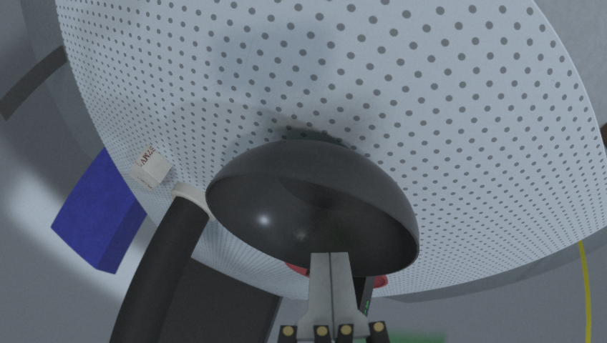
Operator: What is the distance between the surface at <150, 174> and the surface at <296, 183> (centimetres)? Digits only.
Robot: 20.2
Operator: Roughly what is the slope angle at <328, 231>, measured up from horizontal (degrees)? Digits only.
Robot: 49
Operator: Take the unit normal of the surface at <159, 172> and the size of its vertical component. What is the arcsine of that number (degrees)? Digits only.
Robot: 0
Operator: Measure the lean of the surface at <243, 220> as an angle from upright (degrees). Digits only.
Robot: 16
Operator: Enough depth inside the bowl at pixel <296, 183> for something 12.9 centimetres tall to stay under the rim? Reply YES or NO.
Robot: NO.
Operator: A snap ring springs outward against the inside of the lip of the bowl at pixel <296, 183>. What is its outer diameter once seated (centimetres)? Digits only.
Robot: 17.2
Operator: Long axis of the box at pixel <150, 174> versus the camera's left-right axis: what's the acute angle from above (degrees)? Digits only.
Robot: 40
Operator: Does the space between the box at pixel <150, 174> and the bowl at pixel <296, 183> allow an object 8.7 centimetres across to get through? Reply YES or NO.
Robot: YES.
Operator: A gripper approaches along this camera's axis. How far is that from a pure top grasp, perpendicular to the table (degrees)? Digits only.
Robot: 54
